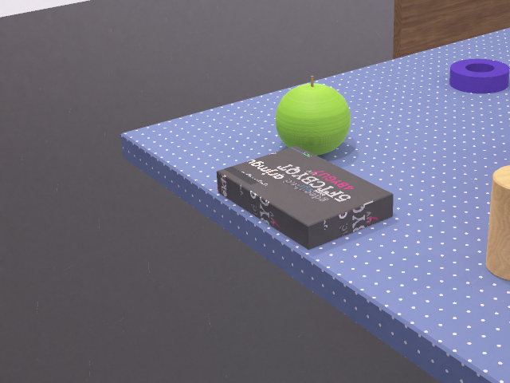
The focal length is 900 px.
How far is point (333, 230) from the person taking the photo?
70.6 cm

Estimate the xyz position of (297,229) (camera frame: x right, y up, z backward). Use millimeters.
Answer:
(33, -30, -702)

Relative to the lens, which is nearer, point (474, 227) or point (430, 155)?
point (474, 227)

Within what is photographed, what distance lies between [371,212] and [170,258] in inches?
72.40

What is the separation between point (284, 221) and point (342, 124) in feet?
0.510

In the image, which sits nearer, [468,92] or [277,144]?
[277,144]

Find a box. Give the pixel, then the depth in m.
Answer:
(304, 195), 0.735 m

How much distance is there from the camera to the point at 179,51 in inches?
168.72

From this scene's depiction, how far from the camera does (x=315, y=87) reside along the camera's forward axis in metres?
0.839

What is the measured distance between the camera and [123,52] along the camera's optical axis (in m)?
4.314

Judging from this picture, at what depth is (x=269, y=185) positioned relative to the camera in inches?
29.73

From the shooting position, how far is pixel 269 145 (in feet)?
2.911

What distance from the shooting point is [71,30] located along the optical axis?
185.00 inches

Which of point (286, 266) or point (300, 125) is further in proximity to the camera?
point (300, 125)

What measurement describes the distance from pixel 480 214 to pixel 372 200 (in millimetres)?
94

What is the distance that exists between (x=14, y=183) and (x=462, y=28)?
1574mm

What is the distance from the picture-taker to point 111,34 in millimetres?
4597

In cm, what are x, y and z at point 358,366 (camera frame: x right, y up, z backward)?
(23.7, -39.8, -204.6)
